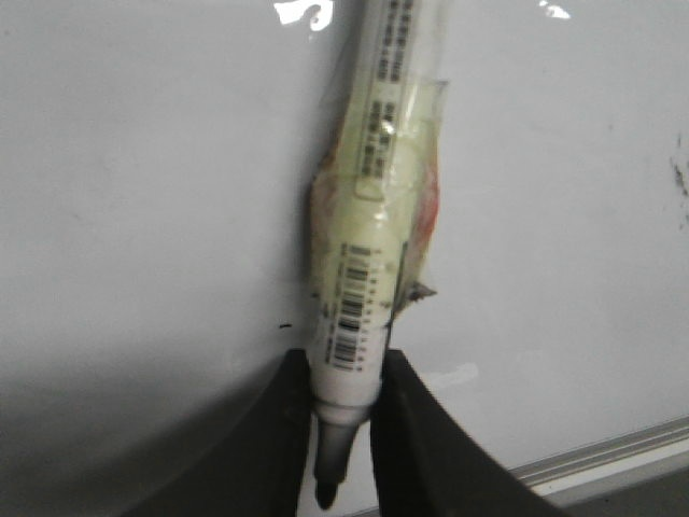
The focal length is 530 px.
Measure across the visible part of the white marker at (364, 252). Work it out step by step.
Actual span ~ 2.4 cm
Edge pixels: (313, 250), (423, 255)
Span in pixels = sqrt((423 - 313)**2 + (255 - 250)**2) = 110 px
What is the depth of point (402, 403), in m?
0.089
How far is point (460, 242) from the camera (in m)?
0.136
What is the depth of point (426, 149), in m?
0.099
